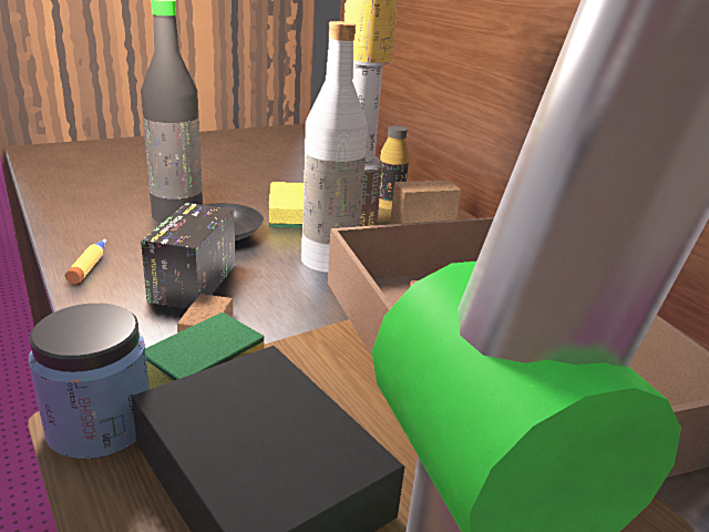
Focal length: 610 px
Q: the bottle @ (393,164) further from lens than the box @ (264,451)
Answer yes or no.
A: yes
Q: In this picture, how far from the camera is the sponge @ (286,205)? Measure in millimeters. Just the number.
A: 909
Q: Please tell me whether point (447,254) or the jar @ (88,378) is farther from the camera.
A: point (447,254)
Q: Distance of point (447,275) from camera < 200 mm? Answer yes or no.
A: no
Q: Along the viewing direction, how far away is point (659,204)? Measure in millimeters. Just the number.
A: 201
Q: I want to know how far point (286,289) is from the camera. Measure in millimeters. Just the number.
A: 752
